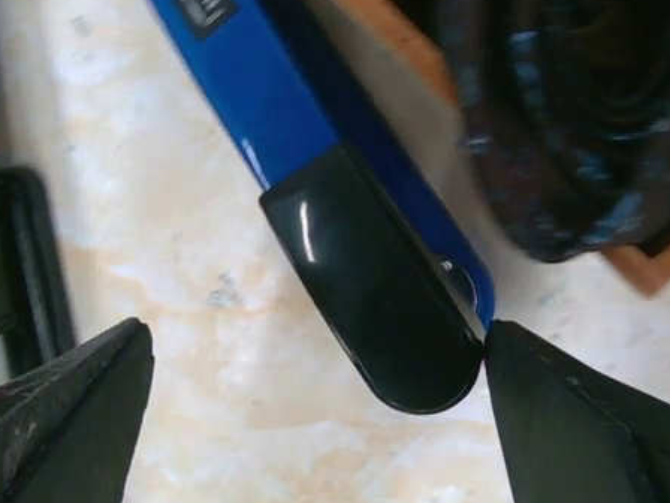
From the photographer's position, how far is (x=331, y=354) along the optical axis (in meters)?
0.210

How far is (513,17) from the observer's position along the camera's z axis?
118mm

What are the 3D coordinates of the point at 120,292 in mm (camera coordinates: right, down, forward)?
(-72, 14, 218)

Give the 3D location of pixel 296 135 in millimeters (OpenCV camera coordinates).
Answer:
(-9, -28, 158)

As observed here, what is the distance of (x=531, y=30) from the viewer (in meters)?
0.120

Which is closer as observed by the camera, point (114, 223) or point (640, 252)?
point (640, 252)

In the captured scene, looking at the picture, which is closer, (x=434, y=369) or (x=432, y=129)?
(x=434, y=369)

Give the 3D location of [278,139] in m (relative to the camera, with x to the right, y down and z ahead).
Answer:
(-0.014, -0.027, 0.159)

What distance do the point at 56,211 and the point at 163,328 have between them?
53 millimetres

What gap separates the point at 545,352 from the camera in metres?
0.118

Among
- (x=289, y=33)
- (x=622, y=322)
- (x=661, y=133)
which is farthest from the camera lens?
(x=622, y=322)

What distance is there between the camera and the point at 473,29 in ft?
0.338

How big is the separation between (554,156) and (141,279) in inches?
5.57

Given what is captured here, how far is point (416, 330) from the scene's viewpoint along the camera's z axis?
0.139 metres

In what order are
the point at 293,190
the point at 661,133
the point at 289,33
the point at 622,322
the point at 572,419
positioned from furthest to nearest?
the point at 622,322
the point at 289,33
the point at 293,190
the point at 661,133
the point at 572,419

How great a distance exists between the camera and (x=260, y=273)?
20.8 cm

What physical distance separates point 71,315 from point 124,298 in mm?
21

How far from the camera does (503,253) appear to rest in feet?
0.634

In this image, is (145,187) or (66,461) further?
(145,187)

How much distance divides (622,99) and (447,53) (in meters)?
0.060

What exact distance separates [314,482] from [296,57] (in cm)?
14.1

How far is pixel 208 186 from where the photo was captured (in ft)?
0.669

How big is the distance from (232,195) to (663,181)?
0.409 feet
